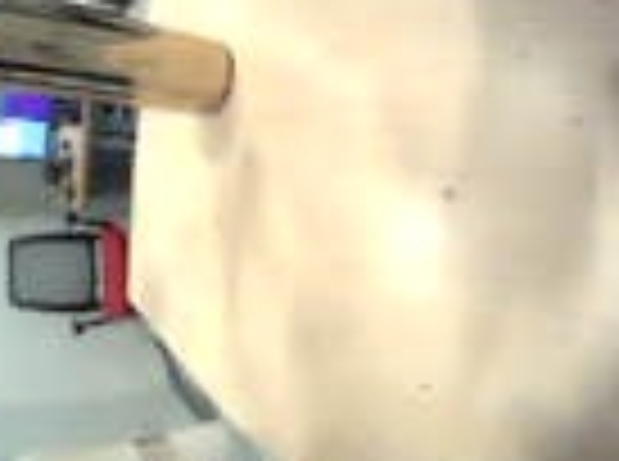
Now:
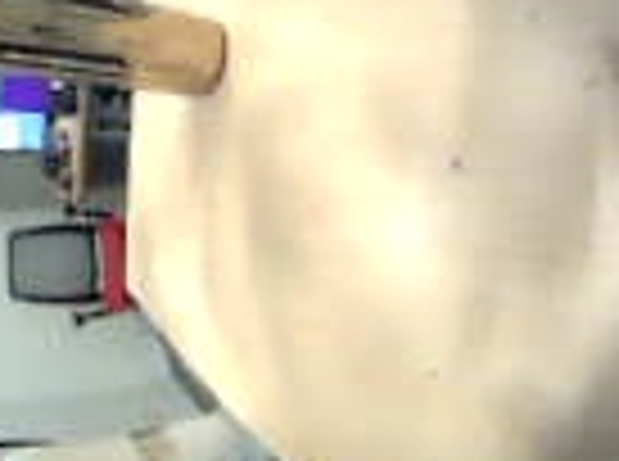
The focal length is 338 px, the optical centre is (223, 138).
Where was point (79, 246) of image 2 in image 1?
[79, 254]
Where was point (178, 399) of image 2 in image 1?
[178, 407]
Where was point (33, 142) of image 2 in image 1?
[35, 150]
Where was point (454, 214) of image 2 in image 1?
[453, 240]
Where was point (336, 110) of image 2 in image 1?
[341, 134]
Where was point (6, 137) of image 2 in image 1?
[8, 144]
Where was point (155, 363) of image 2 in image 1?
[155, 370]
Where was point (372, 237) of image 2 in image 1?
[374, 259]
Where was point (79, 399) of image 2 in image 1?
[77, 408]
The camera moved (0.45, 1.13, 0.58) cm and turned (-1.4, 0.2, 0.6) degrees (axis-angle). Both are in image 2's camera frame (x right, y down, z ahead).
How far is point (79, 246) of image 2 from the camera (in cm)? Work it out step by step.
Same point in image 1: (79, 254)
Lens distortion: too large to triangulate
Estimated depth ~ 181.6 cm
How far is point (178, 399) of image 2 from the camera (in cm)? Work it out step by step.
Same point in image 1: (178, 407)
Lens distortion: too large to triangulate
Estimated depth ~ 188.6 cm
